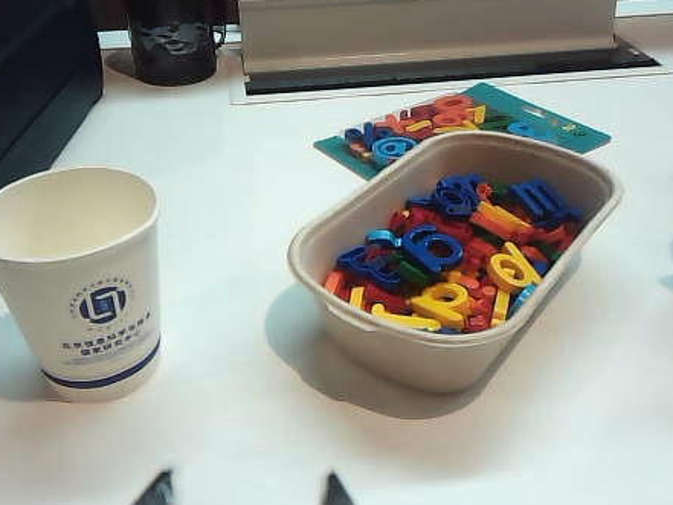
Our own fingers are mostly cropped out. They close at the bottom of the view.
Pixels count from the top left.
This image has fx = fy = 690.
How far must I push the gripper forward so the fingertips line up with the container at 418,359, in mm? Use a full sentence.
Along where the gripper points, the separation between its tips and the container at 418,359 is 157 mm.

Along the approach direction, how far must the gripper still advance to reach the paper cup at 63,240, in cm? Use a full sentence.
To be level with the paper cup at 63,240, the gripper must still advance 20.8 cm.

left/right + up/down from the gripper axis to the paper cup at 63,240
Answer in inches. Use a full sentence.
Aligning the claw with the paper cup at 63,240 in the gripper frame takes 4.3 in to the left and 3.2 in down.

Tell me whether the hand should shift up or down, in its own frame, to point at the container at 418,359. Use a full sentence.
In gripper coordinates, the vertical direction toward the container at 418,359 is down.

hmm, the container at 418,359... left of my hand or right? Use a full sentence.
To grasp the container at 418,359, the jaws have to slide right.

